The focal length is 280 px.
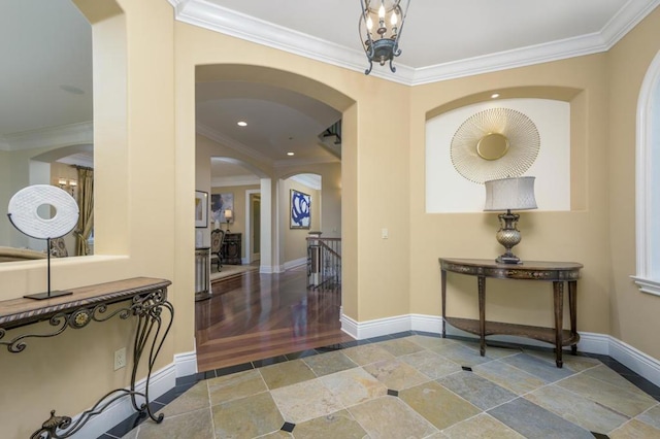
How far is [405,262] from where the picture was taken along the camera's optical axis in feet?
10.7

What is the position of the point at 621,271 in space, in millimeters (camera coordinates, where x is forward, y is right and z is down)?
(2457, 2548, 456)

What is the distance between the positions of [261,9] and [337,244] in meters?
4.53

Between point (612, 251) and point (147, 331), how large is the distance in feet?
12.8

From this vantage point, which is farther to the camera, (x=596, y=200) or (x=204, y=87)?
(x=204, y=87)

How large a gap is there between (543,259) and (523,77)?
1.85 meters

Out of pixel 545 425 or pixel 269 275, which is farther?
pixel 269 275

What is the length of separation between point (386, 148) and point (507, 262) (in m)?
1.67

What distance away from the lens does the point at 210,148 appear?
5.44 metres

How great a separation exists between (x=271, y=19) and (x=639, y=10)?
9.66 ft

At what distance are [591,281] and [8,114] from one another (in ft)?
27.4

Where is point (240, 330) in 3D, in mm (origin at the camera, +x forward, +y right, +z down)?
(3252, -1033, 1284)

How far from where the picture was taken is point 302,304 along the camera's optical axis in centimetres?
434

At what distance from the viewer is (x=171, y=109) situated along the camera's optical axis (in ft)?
7.00

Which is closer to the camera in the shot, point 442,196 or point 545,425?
point 545,425

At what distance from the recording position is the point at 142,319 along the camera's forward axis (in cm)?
194

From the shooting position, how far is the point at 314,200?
1095 centimetres

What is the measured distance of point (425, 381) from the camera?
2.18 meters

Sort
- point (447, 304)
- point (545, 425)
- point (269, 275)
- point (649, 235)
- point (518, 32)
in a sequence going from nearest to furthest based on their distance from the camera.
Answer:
point (545, 425), point (649, 235), point (518, 32), point (447, 304), point (269, 275)

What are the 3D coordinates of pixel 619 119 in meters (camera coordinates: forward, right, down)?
(2.48, 2.56, -0.89)

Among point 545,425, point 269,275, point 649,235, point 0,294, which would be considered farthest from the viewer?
point 269,275

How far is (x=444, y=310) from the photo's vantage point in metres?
3.09

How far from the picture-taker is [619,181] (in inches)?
97.4
